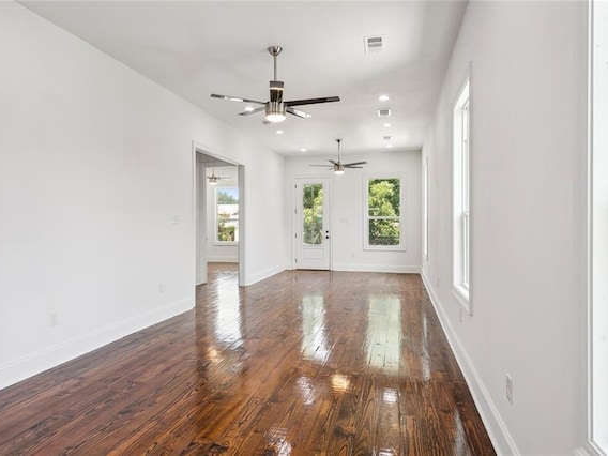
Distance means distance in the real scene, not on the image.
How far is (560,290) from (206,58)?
12.2 feet

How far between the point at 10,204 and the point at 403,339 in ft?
11.8

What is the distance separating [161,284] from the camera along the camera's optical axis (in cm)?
465

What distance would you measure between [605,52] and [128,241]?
13.6 feet

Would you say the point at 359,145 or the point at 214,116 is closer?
the point at 214,116

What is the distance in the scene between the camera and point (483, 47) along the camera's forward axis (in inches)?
94.9

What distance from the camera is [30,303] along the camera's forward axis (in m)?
2.99

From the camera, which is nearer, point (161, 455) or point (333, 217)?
point (161, 455)

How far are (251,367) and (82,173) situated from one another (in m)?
2.33

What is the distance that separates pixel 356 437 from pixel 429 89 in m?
4.08

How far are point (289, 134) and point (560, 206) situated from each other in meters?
6.18

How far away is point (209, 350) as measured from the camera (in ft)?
11.5

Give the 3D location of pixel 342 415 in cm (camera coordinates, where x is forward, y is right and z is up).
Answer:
(230, 23, -114)

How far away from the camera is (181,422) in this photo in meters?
2.24

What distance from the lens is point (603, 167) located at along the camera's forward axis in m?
1.03

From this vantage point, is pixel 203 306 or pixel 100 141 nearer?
pixel 100 141

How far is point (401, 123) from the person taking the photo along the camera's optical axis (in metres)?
6.36

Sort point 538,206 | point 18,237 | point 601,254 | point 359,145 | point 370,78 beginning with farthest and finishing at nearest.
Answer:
point 359,145 → point 370,78 → point 18,237 → point 538,206 → point 601,254

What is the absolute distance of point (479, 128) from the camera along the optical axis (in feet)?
8.17

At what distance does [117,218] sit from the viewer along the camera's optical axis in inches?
155

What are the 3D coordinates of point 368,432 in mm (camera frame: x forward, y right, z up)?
(2113, 361, -1143)

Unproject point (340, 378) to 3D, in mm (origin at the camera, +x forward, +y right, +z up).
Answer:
(2856, 278, -1134)

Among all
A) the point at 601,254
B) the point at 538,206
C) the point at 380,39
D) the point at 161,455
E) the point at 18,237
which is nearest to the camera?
the point at 601,254
